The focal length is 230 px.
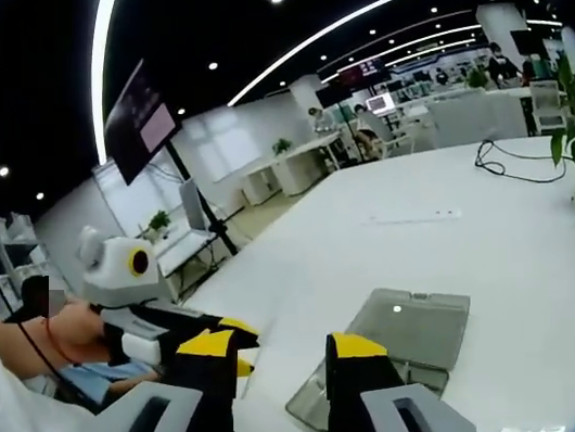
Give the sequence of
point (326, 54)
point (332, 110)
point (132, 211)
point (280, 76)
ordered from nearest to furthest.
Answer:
1. point (332, 110)
2. point (132, 211)
3. point (326, 54)
4. point (280, 76)

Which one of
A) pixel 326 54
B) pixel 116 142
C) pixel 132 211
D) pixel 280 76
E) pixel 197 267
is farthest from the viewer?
pixel 280 76

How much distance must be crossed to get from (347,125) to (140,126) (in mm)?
3295

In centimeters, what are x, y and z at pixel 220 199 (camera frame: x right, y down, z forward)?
(-153.6, -40.1, 515.3)

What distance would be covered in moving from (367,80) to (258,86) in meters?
4.069

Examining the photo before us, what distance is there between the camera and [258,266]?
2.261ft

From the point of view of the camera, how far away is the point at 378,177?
896mm

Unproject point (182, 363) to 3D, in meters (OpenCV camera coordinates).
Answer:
(-0.038, 0.053, 0.065)

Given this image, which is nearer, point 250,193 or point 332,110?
point 332,110

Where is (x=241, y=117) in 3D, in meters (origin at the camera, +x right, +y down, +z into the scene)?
(-1.182, -2.582, 5.549)

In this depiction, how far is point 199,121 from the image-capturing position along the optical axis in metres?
5.003

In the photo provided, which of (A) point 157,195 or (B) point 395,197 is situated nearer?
(B) point 395,197

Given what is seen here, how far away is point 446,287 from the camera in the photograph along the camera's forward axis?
0.294 m

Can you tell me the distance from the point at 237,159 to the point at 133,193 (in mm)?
2602

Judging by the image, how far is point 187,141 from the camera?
4.856 metres

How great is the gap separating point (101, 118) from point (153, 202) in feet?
7.996

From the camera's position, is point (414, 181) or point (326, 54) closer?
point (414, 181)

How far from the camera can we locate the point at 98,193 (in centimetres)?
373.2

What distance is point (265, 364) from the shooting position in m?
0.334

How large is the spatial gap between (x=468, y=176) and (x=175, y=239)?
7.570 ft

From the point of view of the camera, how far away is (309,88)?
5.666 m

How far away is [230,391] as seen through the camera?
59 millimetres

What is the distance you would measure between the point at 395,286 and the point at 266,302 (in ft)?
0.956
